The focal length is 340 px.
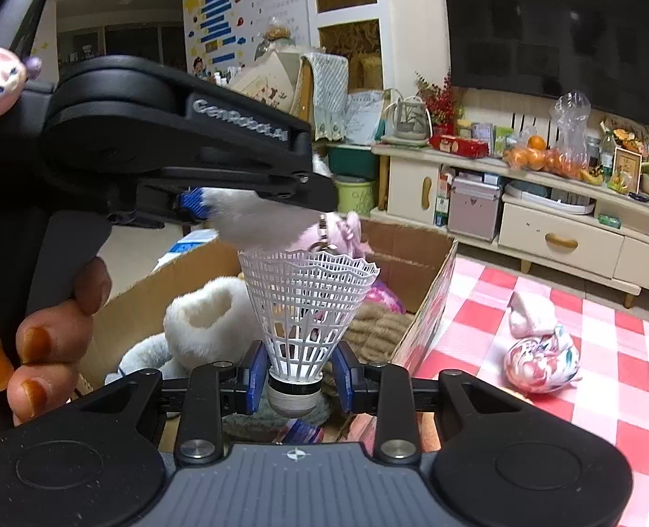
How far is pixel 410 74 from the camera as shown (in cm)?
144.3

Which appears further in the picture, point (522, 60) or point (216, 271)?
point (522, 60)

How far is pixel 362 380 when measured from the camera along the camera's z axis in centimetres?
10.1

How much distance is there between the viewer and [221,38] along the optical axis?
208.3cm

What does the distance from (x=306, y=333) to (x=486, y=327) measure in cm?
30.8

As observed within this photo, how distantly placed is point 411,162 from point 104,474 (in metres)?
1.428

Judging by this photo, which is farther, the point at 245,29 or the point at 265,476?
the point at 245,29

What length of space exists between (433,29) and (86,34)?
12.368 ft

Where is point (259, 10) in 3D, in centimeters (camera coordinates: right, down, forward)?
(-38.5, -164.2, 178.9)

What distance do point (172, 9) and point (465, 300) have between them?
13.449ft

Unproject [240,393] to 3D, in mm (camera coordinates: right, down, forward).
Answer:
(-24, 38, 94)

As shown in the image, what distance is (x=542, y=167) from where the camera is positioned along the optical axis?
1040 millimetres

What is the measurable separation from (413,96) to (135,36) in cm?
338.0

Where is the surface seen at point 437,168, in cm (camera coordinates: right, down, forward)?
(44.5, -36.9, 128.2)

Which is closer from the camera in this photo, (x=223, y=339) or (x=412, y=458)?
(x=412, y=458)

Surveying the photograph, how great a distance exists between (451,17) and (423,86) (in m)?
0.375

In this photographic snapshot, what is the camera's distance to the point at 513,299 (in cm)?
29.4

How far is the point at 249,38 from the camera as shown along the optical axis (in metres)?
1.933

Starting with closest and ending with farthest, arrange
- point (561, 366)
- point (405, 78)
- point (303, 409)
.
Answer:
point (303, 409)
point (561, 366)
point (405, 78)

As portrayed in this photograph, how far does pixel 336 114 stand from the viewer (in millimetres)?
1510

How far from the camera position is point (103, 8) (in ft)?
8.140

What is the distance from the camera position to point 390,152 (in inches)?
53.74

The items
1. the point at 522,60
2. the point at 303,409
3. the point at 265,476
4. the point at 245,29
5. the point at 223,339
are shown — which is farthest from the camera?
the point at 245,29
